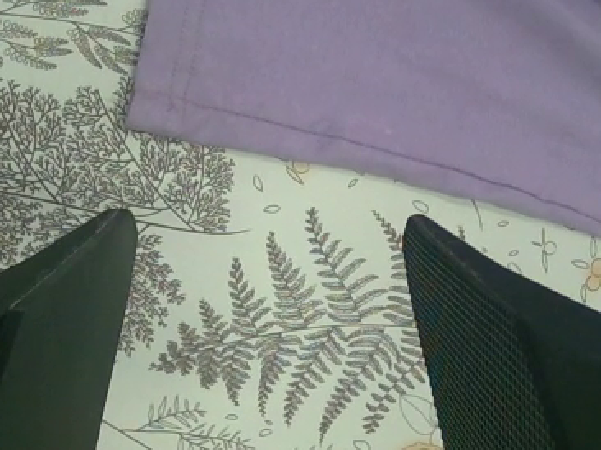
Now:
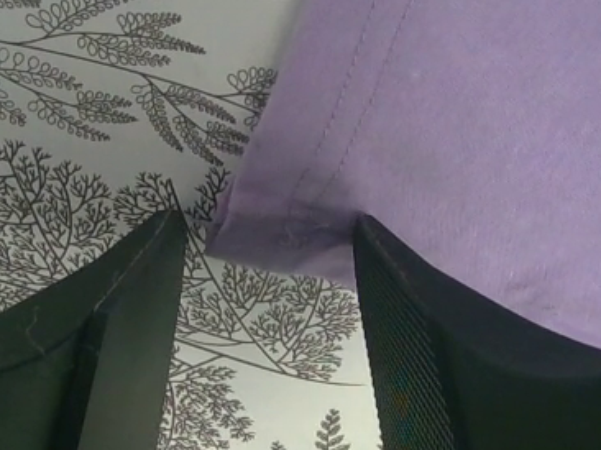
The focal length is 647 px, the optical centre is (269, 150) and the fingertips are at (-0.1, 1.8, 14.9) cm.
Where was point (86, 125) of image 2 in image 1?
[41, 60]
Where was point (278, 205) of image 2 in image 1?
[164, 96]
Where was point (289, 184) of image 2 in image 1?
[167, 81]
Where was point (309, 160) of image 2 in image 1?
[175, 62]
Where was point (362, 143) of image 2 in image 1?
[203, 45]
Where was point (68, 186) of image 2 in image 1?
[32, 105]
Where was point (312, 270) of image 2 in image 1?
[195, 140]
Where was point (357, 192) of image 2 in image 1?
[208, 78]
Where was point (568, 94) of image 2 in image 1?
out of view
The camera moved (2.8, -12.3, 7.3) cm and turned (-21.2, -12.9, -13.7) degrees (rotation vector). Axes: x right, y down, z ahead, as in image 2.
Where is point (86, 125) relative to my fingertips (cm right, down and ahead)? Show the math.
Match in image 1: (41, 60)
Lens distortion: small
Corrected for the turn = (41, 60) rotated by (21.2, 12.9, 13.7) degrees = (235, -238)
Disparity in y = -238 - 125 = -363 px
Pixels from centre = -238 - 150 = -388 px
Depth = (focal length × move down - pixels from centre × move ahead) / disparity = (647 × (-12.3) - (-388) × 7.3) / (-363) = (-7958.1 - (-2832.4)) / (-363) = -5125.7 / (-363) = 14.1 cm
Right of the camera = (x - centre x) × depth / focal length = (86 - 269) × 14.1 / 647 = -4.0 cm
Down from the camera = (y - centre y) × depth / focal length = (125 - 150) × 14.1 / 647 = -0.5 cm
From the fingertips = (right, down, depth) - fingertips = (-4.0, -0.5, 14.1) - (-0.1, 1.8, 14.9) = (-3.9, -2.3, -0.8) cm
If I closed now, would that point be between the fingertips? no
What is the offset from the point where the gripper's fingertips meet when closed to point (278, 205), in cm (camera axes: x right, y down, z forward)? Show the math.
Match in image 1: (164, 96)
Lens distortion: small
Corrected for the turn = (164, 96) rotated by (21.2, 12.9, 13.7) degrees = (356, -171)
Disparity in y = -171 - 205 = -376 px
Pixels from centre = -171 - 150 = -321 px
Depth = (focal length × move down - pixels from centre × move ahead) / disparity = (647 × (-12.3) - (-321) × 7.3) / (-376) = (-7958.1 - (-2343.3)) / (-376) = -5614.8 / (-376) = 14.9 cm
Right of the camera = (x - centre x) × depth / focal length = (278 - 269) × 14.9 / 647 = 0.2 cm
Down from the camera = (y - centre y) × depth / focal length = (205 - 150) × 14.9 / 647 = 1.3 cm
From the fingertips = (right, down, depth) - fingertips = (0.2, 1.3, 14.9) - (-0.1, 1.8, 14.9) = (0.3, -0.5, 0.0) cm
If I closed now, would that point be between the fingertips? yes
